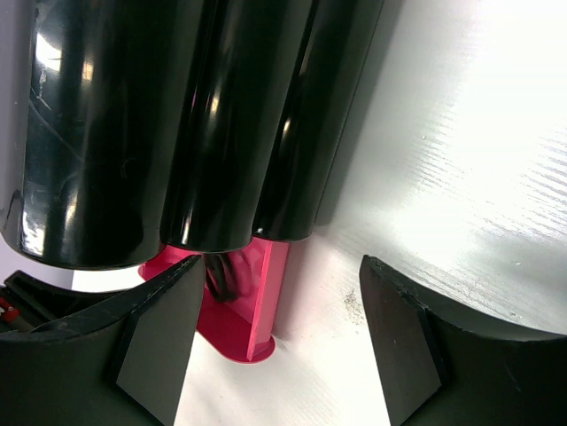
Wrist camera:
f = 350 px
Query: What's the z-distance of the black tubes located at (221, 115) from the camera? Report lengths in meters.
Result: about 0.151 m
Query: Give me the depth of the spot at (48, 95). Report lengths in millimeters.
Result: about 112 mm
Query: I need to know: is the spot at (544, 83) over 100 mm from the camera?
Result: yep
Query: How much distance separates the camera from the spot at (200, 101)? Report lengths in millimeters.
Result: about 148 mm
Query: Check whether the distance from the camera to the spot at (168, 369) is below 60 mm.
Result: nope
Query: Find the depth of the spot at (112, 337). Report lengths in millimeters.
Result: about 72 mm
